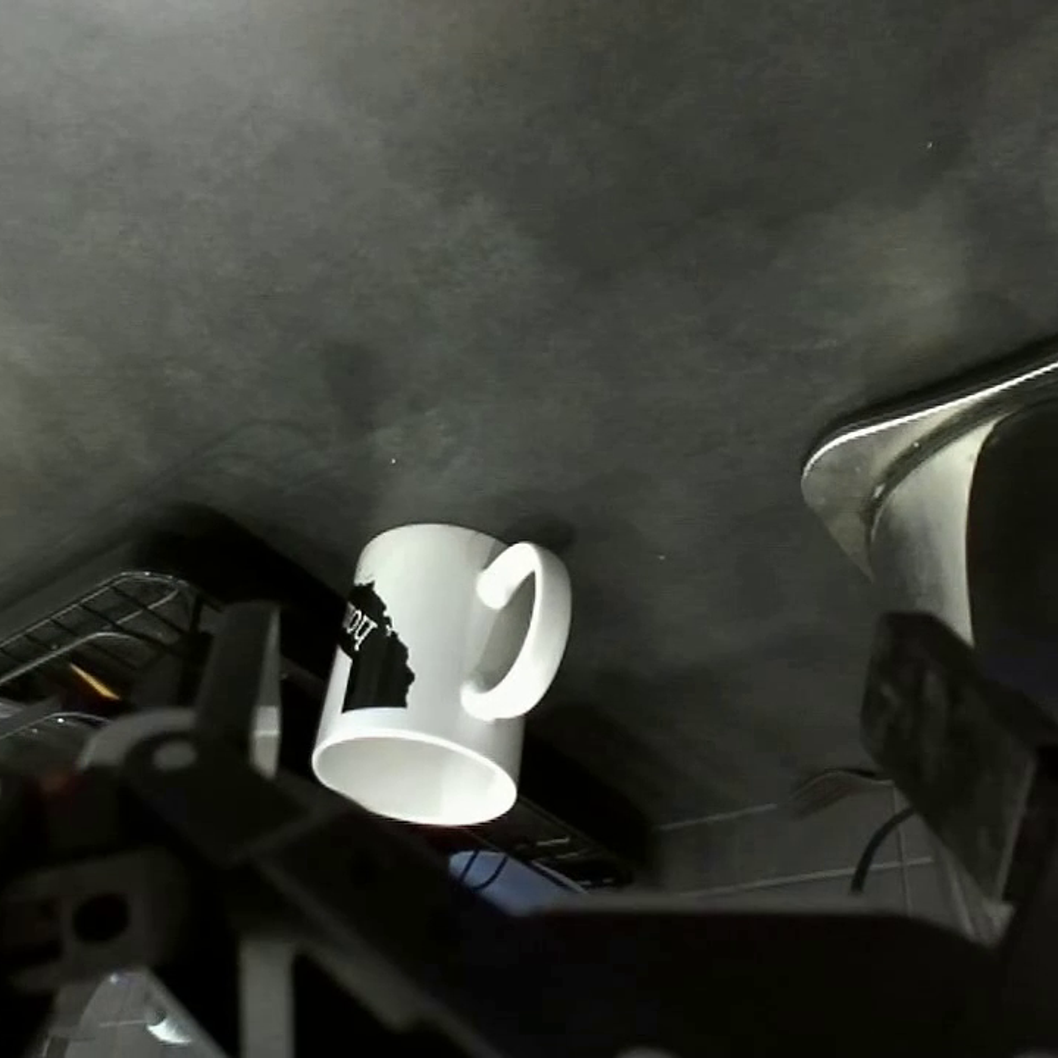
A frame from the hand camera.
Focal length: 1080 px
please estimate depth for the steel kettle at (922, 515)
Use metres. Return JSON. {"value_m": 0.371}
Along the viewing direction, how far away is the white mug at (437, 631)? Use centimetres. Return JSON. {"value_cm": 44.9}
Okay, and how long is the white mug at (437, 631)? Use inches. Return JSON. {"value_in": 5.2}
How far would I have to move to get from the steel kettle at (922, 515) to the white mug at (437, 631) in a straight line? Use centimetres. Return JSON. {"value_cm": 18.7}
